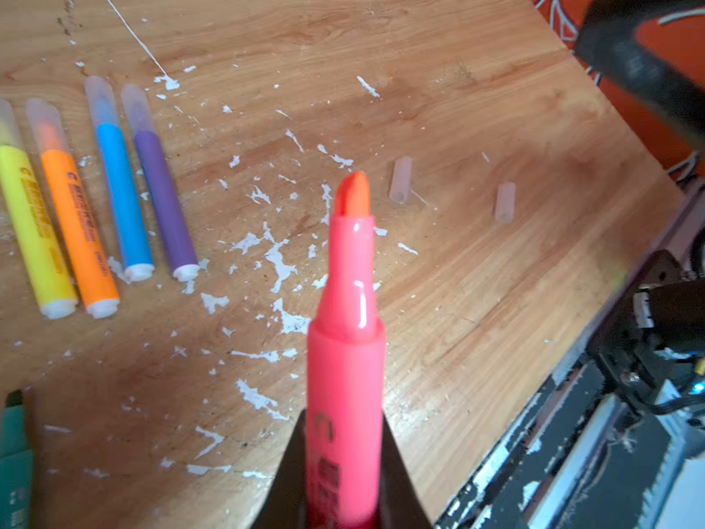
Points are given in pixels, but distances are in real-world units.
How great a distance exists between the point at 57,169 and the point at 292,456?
204 millimetres

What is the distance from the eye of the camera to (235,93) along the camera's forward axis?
233 millimetres

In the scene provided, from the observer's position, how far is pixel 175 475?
15.7cm

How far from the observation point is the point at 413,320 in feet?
0.77

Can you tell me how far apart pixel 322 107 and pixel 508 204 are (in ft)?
0.65

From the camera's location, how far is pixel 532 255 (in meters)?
0.30

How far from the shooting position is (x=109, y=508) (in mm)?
145

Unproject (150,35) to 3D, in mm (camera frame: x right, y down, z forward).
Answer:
(-160, -170, 221)

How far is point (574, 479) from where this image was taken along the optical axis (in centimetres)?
24.7

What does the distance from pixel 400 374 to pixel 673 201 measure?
0.47 m

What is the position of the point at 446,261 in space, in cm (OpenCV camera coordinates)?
(8.0, -0.3, 26.0)

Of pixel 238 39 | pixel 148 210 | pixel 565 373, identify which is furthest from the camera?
pixel 565 373

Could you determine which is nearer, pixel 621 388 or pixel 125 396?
pixel 125 396

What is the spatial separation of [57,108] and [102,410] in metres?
0.18

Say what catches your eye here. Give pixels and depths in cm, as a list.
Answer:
- green pen (9, 462): 12.8 cm
- pink-red pen (346, 329): 5.5 cm

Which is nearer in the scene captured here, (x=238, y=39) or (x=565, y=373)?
(x=238, y=39)

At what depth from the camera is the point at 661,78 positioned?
10.2 centimetres

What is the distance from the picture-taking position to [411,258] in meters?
0.25
